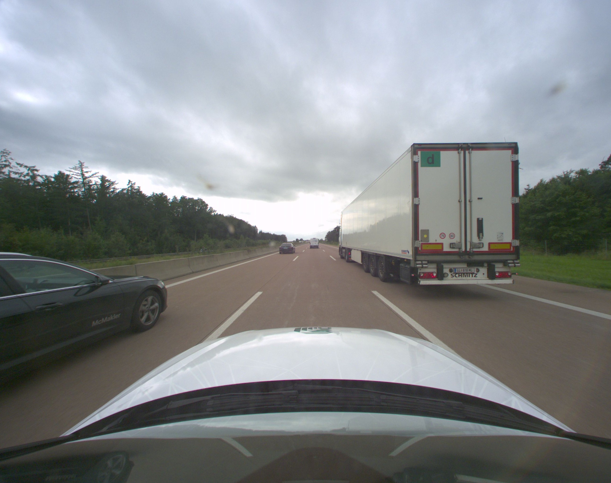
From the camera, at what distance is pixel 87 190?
7063cm

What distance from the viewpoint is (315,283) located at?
8.49m

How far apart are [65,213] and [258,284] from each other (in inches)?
3462

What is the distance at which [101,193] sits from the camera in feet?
241

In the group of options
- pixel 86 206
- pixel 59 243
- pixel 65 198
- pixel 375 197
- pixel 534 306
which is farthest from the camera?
pixel 86 206

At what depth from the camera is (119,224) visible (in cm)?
6845

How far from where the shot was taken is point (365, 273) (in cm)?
1072

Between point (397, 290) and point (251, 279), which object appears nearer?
point (397, 290)

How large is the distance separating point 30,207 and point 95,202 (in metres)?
13.7

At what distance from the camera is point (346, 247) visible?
54.3 feet

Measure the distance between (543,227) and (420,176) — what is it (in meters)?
37.4

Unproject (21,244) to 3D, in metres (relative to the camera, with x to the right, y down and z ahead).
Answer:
(-38.96, 0.62, 30.84)

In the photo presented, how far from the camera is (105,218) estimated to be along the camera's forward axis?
7406 cm

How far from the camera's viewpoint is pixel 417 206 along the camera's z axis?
18.0 feet

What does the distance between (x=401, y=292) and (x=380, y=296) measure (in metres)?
0.87

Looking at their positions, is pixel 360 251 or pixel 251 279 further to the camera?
pixel 360 251

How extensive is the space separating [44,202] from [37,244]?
48907mm

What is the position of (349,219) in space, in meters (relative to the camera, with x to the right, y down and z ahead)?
(2.64, -1.36, 15.13)

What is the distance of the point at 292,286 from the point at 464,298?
5006 mm

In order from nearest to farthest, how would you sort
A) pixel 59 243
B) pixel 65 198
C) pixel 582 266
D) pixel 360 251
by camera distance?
pixel 360 251 → pixel 582 266 → pixel 59 243 → pixel 65 198

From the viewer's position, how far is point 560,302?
5570 mm

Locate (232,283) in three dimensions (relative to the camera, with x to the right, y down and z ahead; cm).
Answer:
(-290, 161, 854)

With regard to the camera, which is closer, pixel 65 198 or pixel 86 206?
pixel 65 198
